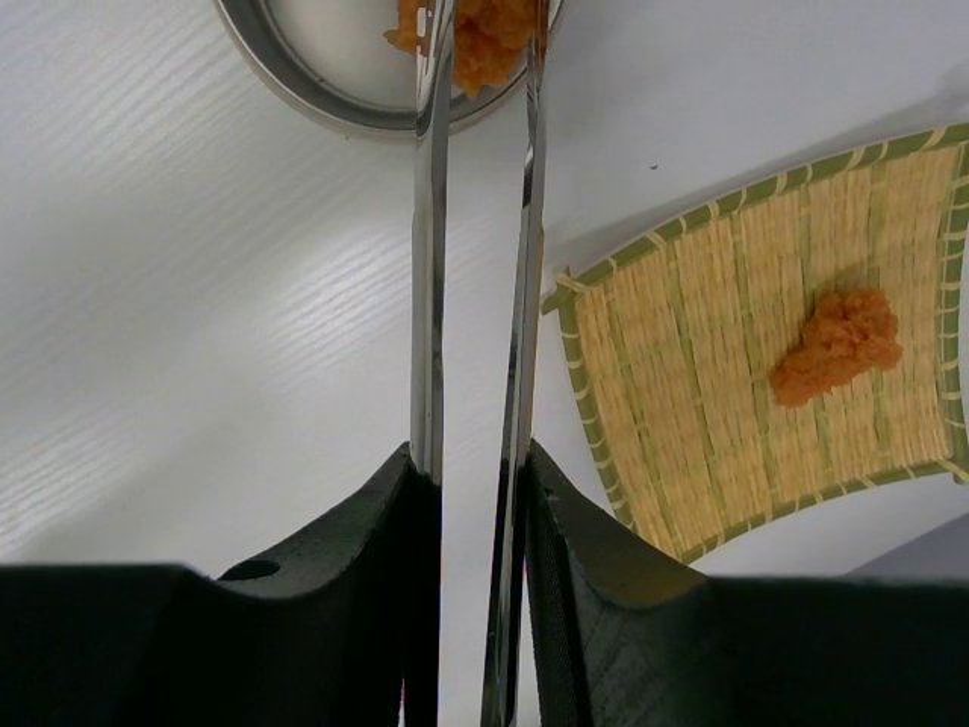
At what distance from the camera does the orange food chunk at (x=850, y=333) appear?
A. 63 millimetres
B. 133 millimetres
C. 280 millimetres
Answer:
C.
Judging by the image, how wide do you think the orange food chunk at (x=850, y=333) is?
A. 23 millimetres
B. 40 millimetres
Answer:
B.
